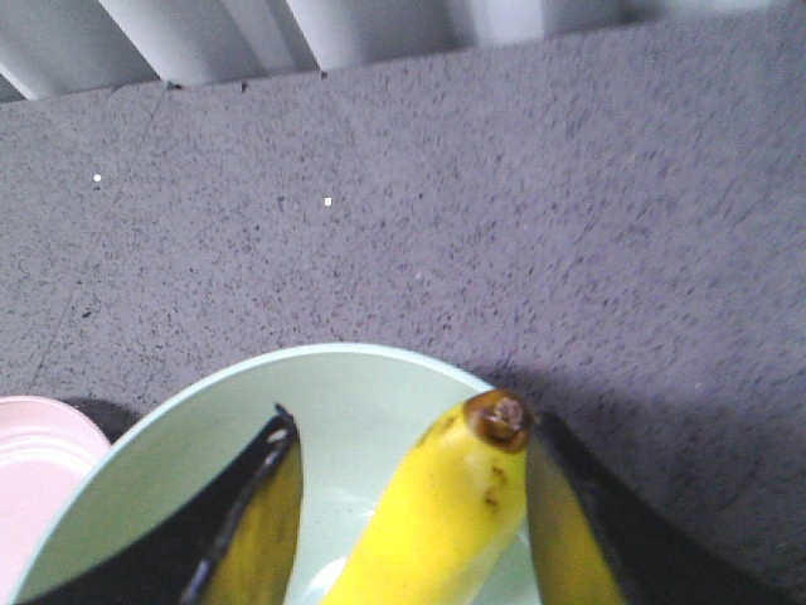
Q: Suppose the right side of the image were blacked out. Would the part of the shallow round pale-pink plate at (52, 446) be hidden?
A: no
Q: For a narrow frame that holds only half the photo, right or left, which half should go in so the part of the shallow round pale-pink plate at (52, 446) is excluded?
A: right
